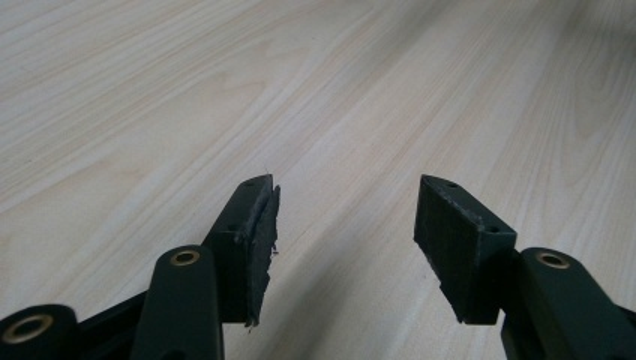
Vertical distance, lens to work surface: 5.4 inches.
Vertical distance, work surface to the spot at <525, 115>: 0.0 inches.
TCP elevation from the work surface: 1.5 inches.
